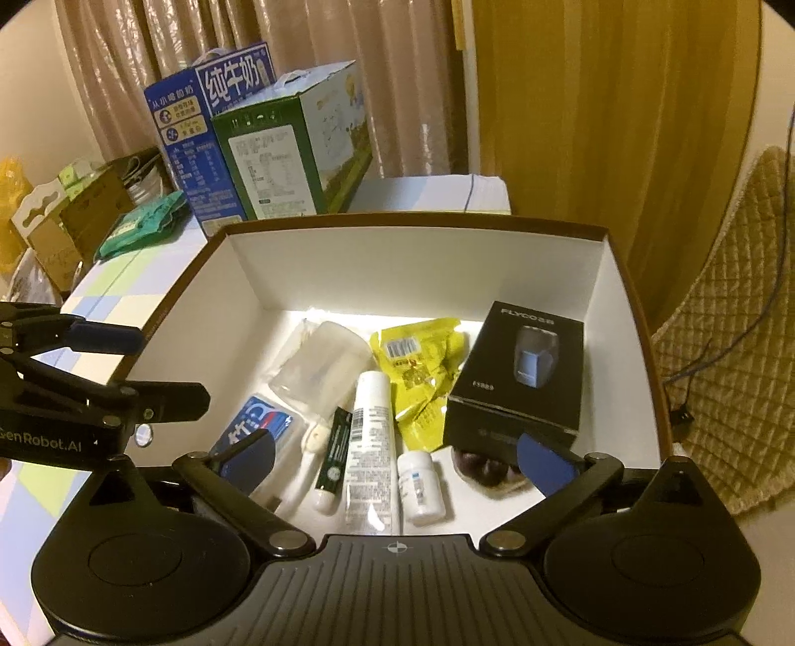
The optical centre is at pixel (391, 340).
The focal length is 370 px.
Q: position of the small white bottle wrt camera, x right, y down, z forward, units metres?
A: [0.020, 0.097, 0.235]
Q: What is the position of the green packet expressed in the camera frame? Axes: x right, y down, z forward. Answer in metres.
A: [-0.460, -0.223, 0.552]
